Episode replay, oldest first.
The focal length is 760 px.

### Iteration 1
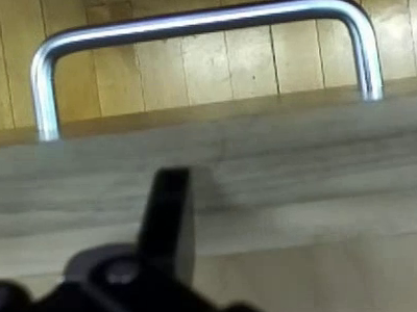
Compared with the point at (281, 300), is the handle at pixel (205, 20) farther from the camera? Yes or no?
No.
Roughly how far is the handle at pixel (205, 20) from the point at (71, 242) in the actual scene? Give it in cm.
9.0cm.
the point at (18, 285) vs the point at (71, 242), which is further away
The point at (71, 242).

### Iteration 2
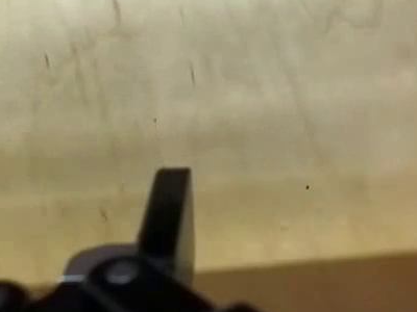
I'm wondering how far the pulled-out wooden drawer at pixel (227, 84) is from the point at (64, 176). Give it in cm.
10.0cm.
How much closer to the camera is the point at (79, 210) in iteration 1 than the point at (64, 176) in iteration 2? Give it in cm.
24.0cm.
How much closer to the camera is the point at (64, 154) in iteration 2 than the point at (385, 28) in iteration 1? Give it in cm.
53.1cm.

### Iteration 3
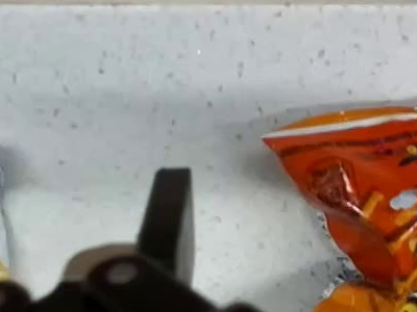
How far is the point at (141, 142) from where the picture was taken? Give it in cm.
29.3cm.
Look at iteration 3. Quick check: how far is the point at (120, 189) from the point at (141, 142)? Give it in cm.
2.3cm.
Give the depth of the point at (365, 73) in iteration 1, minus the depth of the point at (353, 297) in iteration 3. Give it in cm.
-5.1cm.
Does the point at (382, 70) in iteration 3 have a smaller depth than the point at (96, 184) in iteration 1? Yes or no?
No.
